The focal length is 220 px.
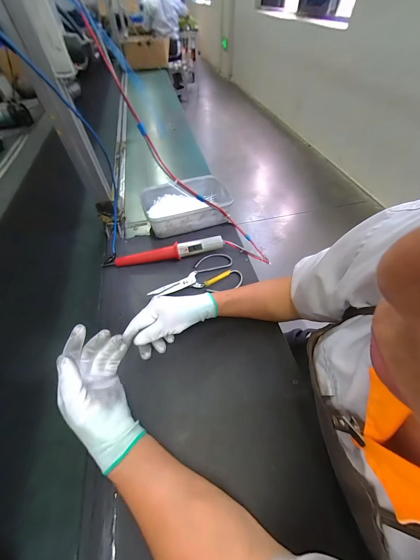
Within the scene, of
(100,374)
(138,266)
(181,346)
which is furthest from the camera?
(138,266)

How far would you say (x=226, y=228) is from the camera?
583 millimetres

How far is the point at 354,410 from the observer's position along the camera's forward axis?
0.22 m

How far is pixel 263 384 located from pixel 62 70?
59.7 centimetres

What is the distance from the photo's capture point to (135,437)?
0.29m

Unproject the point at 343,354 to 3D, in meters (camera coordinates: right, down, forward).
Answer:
(0.139, 0.077, 0.225)

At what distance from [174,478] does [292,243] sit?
160.8 centimetres

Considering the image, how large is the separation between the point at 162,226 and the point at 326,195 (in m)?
1.93

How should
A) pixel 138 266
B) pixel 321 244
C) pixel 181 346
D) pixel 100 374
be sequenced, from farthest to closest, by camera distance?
pixel 321 244
pixel 138 266
pixel 181 346
pixel 100 374

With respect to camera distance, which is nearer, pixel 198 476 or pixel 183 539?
pixel 183 539

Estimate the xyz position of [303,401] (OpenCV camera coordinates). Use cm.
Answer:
(14.6, 18.9, 33.6)

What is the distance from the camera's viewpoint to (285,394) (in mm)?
345

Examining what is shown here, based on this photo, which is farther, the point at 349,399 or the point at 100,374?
the point at 100,374

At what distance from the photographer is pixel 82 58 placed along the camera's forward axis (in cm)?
34.5

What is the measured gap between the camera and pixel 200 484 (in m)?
0.26

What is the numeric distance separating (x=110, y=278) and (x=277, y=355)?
385 mm

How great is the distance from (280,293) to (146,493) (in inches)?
13.37

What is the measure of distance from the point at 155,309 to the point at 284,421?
260mm

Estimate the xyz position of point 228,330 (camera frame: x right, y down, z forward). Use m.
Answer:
(0.033, 0.093, 0.400)

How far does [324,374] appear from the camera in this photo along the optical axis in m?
0.25

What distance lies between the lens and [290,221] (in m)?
1.76

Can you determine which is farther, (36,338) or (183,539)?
(36,338)

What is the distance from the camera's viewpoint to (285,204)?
1.89 meters
